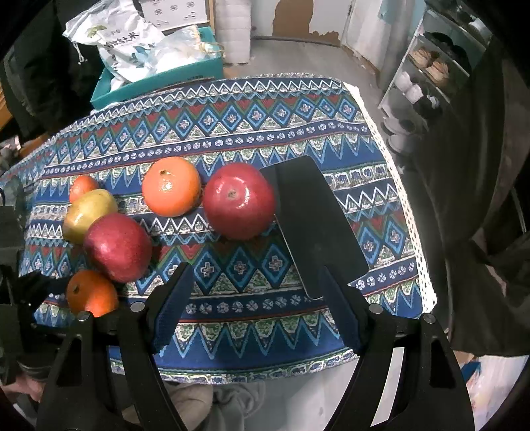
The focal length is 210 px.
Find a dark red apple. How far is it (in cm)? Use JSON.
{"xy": [238, 198], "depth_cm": 17.0}
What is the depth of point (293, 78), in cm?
27.8
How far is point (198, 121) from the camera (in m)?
0.27
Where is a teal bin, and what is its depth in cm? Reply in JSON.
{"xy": [205, 69], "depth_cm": 38.0}
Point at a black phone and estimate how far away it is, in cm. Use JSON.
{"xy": [317, 232], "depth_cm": 20.7}
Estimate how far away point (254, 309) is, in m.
0.18
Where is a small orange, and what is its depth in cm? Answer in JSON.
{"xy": [172, 183], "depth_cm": 18.5}
